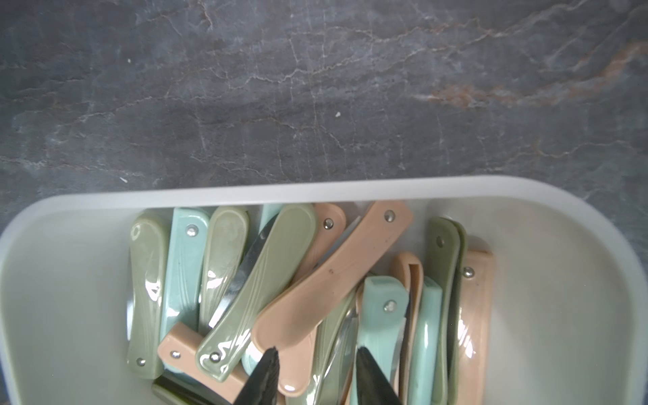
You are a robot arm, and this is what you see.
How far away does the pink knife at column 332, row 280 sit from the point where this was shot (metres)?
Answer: 0.112 metres.
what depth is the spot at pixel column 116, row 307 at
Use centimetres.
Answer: 14.3 centimetres.
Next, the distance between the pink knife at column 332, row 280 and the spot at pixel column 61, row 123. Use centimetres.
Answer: 20.8 centimetres.
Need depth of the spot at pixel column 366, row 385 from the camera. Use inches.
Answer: 2.8 inches.
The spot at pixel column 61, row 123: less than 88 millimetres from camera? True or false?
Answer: False.
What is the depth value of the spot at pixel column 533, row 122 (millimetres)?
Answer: 123 millimetres.
